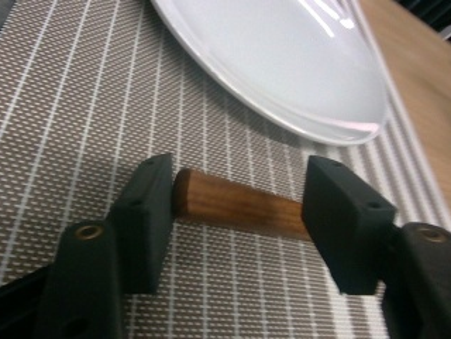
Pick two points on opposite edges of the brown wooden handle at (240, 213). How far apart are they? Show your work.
True size ≈ 1.6 cm
Opposite edges: (238, 230), (246, 185)
Apparent size = √((246 - 238)² + (230 - 185)²) = 46 px
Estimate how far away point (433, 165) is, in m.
0.262
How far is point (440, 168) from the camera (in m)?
0.268
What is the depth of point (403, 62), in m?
0.356
